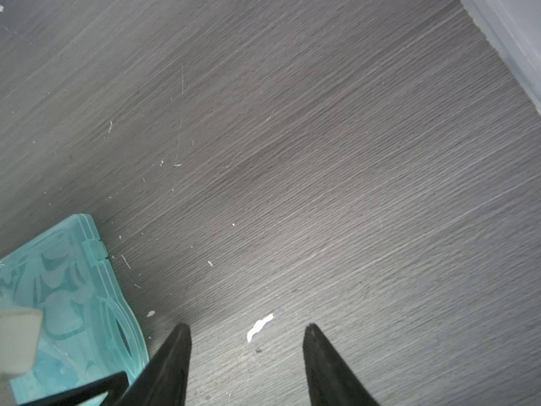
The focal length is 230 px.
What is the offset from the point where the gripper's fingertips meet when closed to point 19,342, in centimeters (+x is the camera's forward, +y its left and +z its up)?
(0.9, 11.9, -1.4)

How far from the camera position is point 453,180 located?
0.198m

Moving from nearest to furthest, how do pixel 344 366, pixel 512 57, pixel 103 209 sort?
pixel 344 366 < pixel 512 57 < pixel 103 209

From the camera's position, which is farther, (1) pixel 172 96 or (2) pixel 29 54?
(2) pixel 29 54

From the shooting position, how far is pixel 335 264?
206mm

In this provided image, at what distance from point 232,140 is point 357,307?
182 mm

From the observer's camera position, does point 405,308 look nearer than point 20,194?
Yes

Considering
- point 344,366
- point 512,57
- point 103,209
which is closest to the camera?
point 344,366

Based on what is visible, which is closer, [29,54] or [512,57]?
[512,57]

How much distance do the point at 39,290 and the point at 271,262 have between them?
266 mm

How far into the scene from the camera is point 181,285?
223 mm

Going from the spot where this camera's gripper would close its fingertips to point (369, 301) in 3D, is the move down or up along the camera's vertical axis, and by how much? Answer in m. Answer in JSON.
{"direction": "down", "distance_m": 0.028}

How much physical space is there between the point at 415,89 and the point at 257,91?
13.7cm

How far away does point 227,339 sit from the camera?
216mm

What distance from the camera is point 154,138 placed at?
23.0cm

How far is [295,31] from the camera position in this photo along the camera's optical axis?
21.6 cm

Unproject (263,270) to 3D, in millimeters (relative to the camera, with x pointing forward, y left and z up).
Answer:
(214, 7, -59)

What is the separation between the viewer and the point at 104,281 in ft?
0.747

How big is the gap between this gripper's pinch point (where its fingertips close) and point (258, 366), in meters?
0.149

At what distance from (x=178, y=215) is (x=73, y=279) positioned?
5.38 inches

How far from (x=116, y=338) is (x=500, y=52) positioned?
0.421m

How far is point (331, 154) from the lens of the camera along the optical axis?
0.210m

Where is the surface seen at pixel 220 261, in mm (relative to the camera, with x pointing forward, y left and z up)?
(219, 50, -53)

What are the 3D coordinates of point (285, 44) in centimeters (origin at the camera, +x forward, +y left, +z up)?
(21.6, -1.3, 13.9)

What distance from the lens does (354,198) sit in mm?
206

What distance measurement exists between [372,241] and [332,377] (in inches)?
6.11

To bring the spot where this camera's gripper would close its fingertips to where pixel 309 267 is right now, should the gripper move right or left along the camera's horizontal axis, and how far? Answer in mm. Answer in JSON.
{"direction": "right", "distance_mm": 41}
